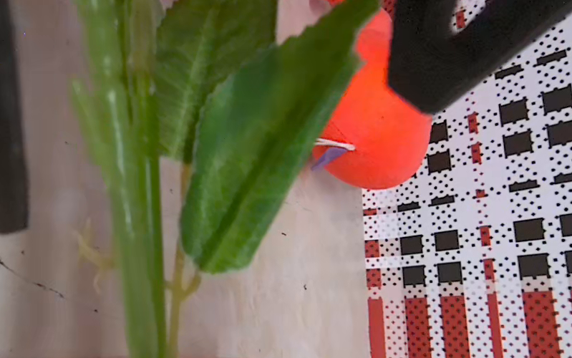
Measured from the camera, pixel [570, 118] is five hundred thirty-one millimetres away.
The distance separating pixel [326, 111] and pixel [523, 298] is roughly four hundred eighty-four millimetres.
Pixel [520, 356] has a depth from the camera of four hundred ninety millimetres.
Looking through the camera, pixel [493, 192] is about five hundred forty-four millimetres away.
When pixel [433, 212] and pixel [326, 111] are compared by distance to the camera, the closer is pixel [326, 111].
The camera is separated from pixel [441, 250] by five hundred fifty-two millimetres.
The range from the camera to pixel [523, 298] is five hundred three millimetres.
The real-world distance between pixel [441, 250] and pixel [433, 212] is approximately thirty-nine millimetres.
